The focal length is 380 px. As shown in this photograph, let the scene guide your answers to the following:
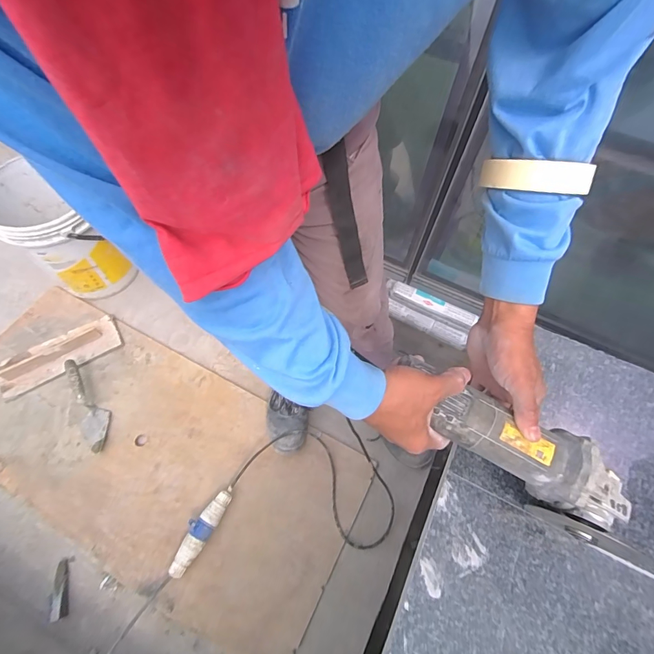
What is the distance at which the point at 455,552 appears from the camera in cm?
41.6

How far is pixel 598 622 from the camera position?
15.49 inches

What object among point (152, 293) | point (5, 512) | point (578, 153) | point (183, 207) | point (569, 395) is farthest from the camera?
point (152, 293)

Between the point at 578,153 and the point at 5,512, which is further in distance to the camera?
the point at 5,512

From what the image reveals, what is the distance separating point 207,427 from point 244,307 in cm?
90.0

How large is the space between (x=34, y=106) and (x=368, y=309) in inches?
21.74

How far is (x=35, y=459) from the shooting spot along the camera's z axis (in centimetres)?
103.2

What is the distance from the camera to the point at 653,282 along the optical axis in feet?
2.468

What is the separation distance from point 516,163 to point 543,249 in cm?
8.2

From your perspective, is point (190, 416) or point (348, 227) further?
point (190, 416)

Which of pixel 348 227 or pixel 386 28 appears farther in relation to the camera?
pixel 348 227

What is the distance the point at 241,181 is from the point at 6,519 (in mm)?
1232

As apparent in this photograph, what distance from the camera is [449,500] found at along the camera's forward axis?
1.445ft

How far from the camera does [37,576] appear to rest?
91.7cm

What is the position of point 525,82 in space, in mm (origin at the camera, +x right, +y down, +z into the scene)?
(159, -195, 302)

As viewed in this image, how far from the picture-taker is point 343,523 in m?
0.978

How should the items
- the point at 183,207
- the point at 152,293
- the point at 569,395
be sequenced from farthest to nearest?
1. the point at 152,293
2. the point at 569,395
3. the point at 183,207

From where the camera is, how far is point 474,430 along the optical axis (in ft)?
1.197

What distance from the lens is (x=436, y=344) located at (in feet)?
3.478

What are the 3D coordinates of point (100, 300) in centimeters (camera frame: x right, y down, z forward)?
(-74.4, -8.6, 124.1)

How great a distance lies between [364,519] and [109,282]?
1056mm

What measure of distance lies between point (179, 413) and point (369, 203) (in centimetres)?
85.1

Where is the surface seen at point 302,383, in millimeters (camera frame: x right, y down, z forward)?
(-21, 48, 319)
